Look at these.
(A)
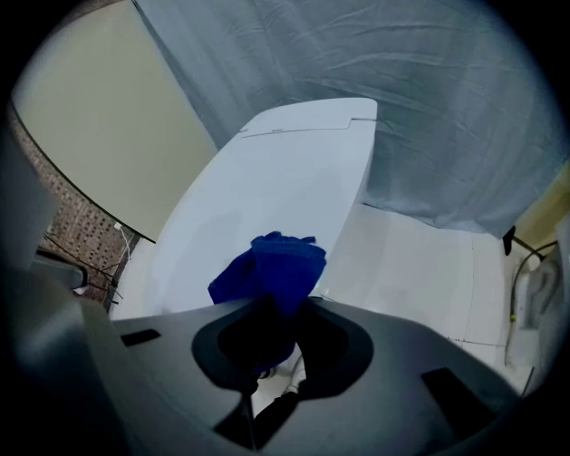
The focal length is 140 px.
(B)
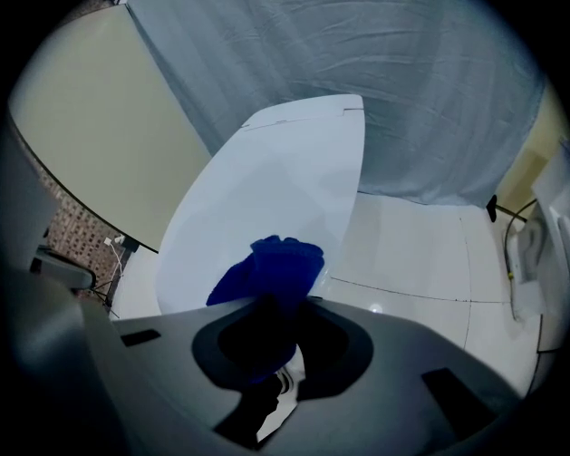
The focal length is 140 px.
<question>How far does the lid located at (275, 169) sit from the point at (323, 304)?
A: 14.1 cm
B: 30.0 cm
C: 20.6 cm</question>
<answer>C: 20.6 cm</answer>
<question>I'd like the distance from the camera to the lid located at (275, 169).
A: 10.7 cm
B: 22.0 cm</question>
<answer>B: 22.0 cm</answer>
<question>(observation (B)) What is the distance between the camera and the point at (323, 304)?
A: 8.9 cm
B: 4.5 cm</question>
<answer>A: 8.9 cm</answer>
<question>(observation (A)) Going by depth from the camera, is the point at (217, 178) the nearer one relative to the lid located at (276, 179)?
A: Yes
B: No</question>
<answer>B: No</answer>
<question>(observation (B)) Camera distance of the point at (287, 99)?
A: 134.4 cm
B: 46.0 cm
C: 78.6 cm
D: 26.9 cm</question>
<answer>B: 46.0 cm</answer>
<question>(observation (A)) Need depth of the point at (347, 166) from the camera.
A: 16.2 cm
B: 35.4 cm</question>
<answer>A: 16.2 cm</answer>
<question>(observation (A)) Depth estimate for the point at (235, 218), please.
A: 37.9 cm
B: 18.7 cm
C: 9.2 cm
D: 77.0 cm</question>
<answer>B: 18.7 cm</answer>
